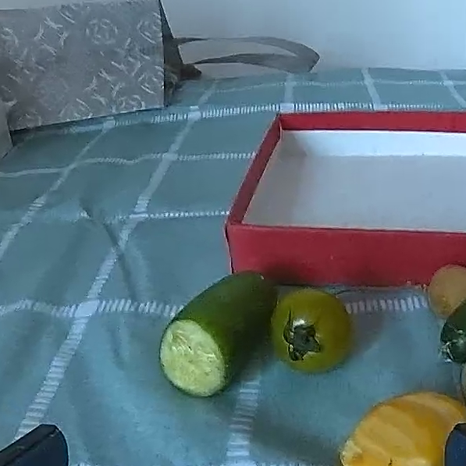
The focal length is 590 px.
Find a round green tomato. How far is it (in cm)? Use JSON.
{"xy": [309, 318], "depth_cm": 23.1}
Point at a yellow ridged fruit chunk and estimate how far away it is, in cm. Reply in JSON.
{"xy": [396, 448], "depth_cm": 18.0}
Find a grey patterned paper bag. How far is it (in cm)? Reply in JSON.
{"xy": [75, 61], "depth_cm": 55.3}
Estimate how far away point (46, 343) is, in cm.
27.7
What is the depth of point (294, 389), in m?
0.24
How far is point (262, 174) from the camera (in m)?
0.37
